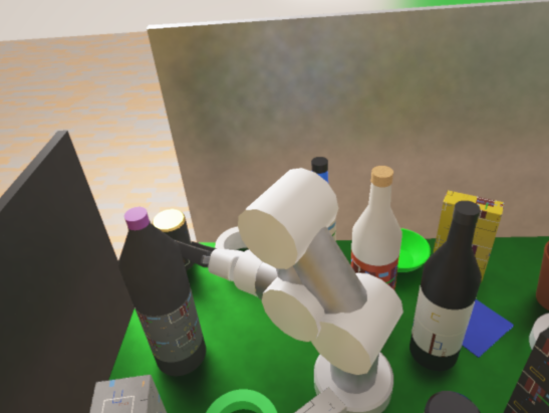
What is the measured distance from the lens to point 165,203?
242.1cm

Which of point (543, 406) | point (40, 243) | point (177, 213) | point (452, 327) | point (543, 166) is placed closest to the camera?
point (543, 406)

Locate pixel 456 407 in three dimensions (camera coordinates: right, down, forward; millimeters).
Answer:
(220, 243, 559)

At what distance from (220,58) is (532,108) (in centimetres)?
74.5

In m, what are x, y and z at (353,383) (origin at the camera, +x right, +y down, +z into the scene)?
(0.113, 0.252, 0.655)

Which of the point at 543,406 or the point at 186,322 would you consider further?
the point at 186,322

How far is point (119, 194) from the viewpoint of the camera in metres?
2.52

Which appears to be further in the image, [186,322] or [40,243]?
[40,243]

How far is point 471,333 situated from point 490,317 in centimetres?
5.3

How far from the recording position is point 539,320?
76.3 centimetres

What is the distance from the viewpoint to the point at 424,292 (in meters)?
0.66

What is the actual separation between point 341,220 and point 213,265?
689mm

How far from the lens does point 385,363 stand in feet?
2.32

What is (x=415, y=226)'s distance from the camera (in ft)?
4.35

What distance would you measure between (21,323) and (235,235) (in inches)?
16.51

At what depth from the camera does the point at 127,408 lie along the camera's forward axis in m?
0.54

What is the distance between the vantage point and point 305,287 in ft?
1.93
